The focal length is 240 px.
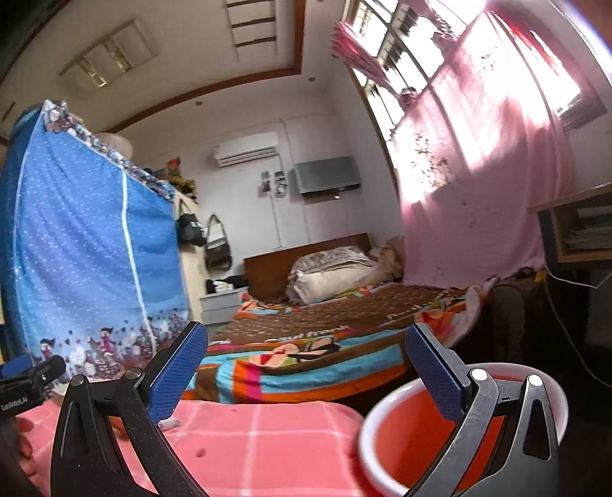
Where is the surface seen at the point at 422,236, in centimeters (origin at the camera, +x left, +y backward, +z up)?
(-83.6, -150.2, 13.4)

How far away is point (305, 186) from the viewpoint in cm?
260.3

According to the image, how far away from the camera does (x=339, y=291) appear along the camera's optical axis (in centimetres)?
193.7

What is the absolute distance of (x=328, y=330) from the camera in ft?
3.435

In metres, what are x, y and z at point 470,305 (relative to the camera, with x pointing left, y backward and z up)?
(-0.538, -0.608, -0.160)

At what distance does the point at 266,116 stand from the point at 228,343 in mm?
2858

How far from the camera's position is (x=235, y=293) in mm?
2156

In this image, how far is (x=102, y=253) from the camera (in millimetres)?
838

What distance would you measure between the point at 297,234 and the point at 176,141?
2189 mm

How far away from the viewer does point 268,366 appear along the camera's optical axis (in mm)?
599

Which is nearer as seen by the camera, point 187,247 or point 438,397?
point 438,397

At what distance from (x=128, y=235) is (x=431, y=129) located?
1.925 meters

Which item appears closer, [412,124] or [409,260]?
[412,124]

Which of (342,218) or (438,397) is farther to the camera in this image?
(342,218)

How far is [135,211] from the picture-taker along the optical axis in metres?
1.214

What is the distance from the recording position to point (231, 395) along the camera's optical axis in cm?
52.2

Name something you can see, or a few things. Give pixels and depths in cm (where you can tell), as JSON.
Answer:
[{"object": "bin", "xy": [413, 432], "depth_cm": 26.7}, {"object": "small white scrap", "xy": [170, 423], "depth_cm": 22.6}, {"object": "wooden shelf", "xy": [578, 229]}, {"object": "cloth", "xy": [268, 444], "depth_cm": 20.2}]

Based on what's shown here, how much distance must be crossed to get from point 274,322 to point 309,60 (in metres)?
2.947
